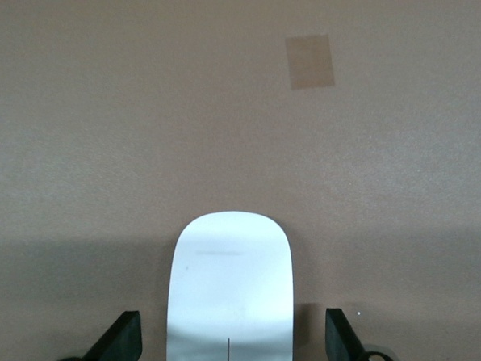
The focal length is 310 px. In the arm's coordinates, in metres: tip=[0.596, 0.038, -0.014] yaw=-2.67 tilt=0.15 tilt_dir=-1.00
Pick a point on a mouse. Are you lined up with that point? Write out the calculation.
Mouse: pixel (231, 299)
Going straight down, the gripper lands at: (234, 315)
Offset right in the image ≈ 0.001 m
Offset up in the image ≈ 0.014 m
Image right, in the arm's axes = (cos(yaw), sin(yaw)) = (cos(-2.67), sin(-2.67)) = (-0.891, -0.454)
Image up, in the arm's axes = (-sin(yaw), cos(yaw)) = (0.454, -0.891)
Move = offset right * image right + offset up * image up = 0.001 * (-0.891, -0.454) + 0.014 * (0.454, -0.891) = (0.005, -0.013) m
New position = tip + move = (0.596, 0.038) + (0.005, -0.013) = (0.601, 0.025) m
Length of the move = sqrt(0.005^2 + (-0.013)^2) = 0.014 m
Lined up (within 0.02 m)? 0.014 < 0.02, so yes
